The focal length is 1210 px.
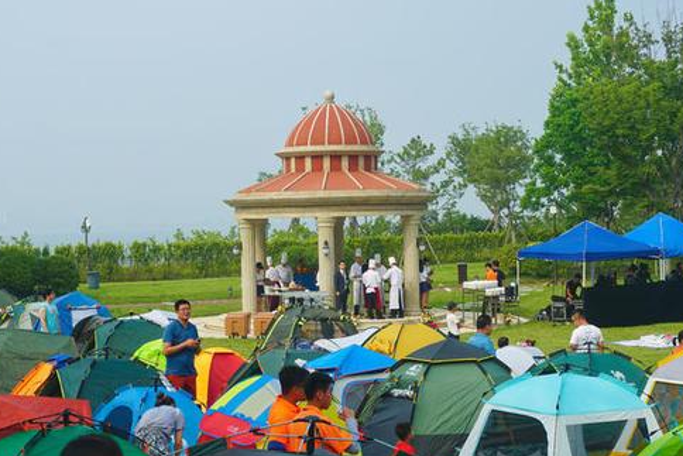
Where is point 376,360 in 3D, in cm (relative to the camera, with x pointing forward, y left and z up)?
(1501, -43, -165)

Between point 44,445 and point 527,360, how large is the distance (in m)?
7.90

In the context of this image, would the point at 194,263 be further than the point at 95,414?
Yes

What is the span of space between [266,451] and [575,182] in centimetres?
4493

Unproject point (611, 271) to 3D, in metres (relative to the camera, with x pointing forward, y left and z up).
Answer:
(39.05, -8.68, -1.41)

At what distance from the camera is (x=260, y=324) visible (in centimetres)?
2944

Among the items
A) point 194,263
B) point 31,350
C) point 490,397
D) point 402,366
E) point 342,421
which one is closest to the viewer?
point 342,421

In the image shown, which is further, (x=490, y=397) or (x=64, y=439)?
(x=490, y=397)

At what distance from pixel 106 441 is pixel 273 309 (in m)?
26.7

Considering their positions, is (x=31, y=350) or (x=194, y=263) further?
(x=194, y=263)

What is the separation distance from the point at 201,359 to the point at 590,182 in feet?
117

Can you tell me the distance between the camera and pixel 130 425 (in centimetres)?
1266

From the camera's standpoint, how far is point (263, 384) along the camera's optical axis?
12.7 m

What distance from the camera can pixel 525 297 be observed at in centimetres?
3784

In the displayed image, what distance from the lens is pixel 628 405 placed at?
11078mm

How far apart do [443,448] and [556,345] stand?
40.7ft

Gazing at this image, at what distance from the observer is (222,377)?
53.5ft

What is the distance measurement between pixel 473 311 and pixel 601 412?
21.0 m

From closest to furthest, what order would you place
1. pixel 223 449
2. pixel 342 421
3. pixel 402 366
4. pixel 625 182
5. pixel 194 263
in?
1. pixel 223 449
2. pixel 342 421
3. pixel 402 366
4. pixel 625 182
5. pixel 194 263

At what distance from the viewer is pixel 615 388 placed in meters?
11.3

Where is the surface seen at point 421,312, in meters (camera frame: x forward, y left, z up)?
(31.35, -2.06, -2.19)

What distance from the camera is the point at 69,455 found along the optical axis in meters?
4.49

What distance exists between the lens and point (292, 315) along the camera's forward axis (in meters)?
21.4
